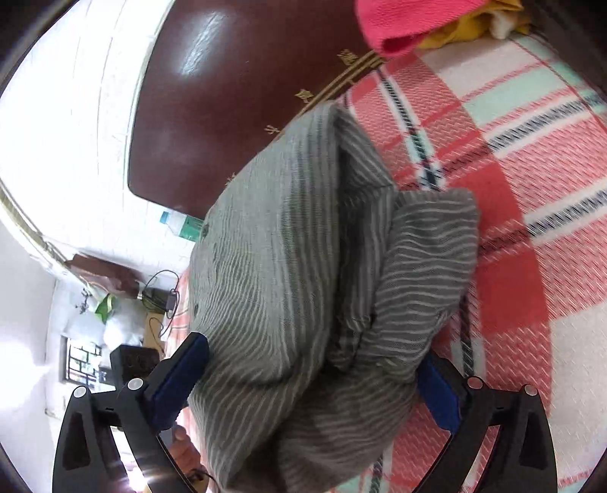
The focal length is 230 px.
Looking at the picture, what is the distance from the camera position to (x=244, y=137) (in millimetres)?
284

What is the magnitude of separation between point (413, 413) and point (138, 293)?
1373 mm

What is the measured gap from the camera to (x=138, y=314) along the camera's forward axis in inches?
43.93

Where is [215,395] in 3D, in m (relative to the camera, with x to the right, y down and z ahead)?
(-0.035, 0.052, 0.078)

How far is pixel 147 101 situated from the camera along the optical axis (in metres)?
0.20

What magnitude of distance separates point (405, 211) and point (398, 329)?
0.151 feet

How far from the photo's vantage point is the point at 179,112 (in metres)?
0.23

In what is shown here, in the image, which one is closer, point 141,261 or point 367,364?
point 367,364

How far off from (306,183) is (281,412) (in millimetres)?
82

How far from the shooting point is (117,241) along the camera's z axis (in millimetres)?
612

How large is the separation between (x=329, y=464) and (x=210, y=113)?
13.63 inches

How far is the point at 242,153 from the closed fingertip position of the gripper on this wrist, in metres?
0.28

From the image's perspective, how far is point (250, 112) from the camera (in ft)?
0.80

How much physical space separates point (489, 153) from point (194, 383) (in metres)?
0.18

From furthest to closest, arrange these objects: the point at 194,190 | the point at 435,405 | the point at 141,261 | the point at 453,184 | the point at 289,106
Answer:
the point at 141,261
the point at 194,190
the point at 289,106
the point at 453,184
the point at 435,405

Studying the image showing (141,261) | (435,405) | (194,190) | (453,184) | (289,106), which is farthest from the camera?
(141,261)

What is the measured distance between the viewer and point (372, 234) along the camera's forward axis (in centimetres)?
8.7

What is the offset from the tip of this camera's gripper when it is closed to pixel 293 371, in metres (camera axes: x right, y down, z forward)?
(-0.005, 0.003, -0.049)

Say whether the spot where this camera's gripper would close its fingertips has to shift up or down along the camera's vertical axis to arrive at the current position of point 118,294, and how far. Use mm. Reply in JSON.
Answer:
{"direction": "down", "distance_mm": 110}

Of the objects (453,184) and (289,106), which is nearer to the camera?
(453,184)

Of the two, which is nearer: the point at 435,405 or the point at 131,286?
the point at 435,405

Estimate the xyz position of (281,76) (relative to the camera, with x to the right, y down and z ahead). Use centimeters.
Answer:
(-2.4, -20.6, 19.7)

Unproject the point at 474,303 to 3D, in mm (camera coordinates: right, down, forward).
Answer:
(77, 18, 85)

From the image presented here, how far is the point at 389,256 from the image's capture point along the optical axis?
3.45 inches

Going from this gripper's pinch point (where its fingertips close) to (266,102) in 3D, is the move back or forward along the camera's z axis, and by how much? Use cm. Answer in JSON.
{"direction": "forward", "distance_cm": 10.2}

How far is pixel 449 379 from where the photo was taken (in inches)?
2.62

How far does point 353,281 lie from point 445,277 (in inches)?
1.44
